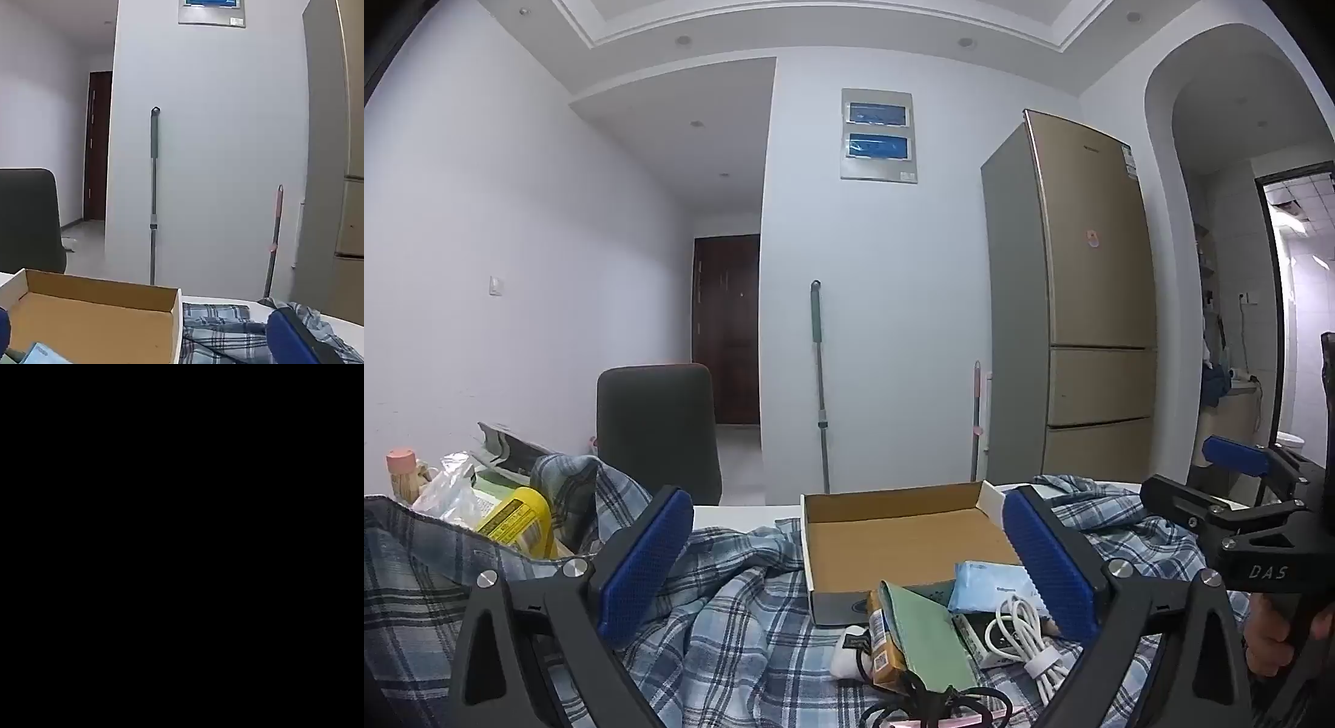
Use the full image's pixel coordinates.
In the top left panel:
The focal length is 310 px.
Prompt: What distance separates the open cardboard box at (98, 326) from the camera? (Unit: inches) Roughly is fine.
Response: around 14 in

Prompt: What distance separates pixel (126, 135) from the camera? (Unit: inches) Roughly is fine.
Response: around 57 in

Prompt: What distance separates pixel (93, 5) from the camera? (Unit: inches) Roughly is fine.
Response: around 101 in

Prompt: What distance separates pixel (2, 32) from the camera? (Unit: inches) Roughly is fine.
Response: around 84 in

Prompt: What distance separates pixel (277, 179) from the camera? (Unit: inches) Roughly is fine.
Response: around 55 in

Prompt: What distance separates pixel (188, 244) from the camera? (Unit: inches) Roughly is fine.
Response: around 57 in

